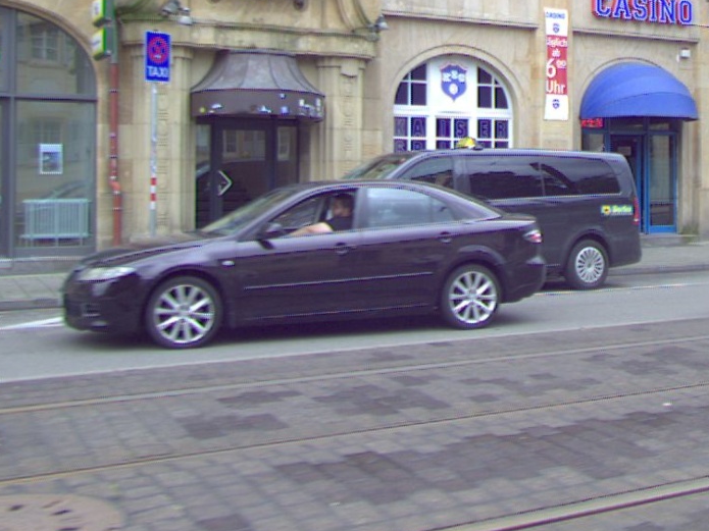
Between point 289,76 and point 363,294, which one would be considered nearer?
point 363,294

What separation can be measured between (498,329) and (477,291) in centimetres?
133

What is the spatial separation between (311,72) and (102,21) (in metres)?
3.80

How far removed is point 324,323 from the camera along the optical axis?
9.62 meters

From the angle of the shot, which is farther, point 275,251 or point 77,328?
point 77,328

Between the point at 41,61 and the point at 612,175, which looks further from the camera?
the point at 41,61

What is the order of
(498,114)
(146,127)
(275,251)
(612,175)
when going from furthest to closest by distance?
1. (498,114)
2. (146,127)
3. (612,175)
4. (275,251)

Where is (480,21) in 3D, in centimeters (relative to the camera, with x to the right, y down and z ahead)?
(235, -433, 1821)

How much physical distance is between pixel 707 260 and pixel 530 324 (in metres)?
9.36

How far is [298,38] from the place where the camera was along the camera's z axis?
16155 mm

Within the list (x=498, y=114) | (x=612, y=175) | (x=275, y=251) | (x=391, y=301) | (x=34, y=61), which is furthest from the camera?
(x=34, y=61)

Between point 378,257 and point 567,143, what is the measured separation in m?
10.7

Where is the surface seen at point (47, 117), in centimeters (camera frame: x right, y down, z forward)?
(-584, -276, 1992)

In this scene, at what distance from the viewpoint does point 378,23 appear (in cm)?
1738

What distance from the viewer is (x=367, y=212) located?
9.66m

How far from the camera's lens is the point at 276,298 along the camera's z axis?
9074mm

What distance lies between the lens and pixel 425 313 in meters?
10.1

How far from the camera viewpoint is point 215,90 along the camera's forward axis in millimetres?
15249

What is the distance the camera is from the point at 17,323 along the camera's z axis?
395 inches

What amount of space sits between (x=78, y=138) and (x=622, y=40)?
412 inches

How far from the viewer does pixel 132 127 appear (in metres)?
15.6

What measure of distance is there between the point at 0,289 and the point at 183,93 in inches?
184

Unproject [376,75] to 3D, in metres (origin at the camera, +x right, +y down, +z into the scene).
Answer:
(0.41, -3.18, 17.41)
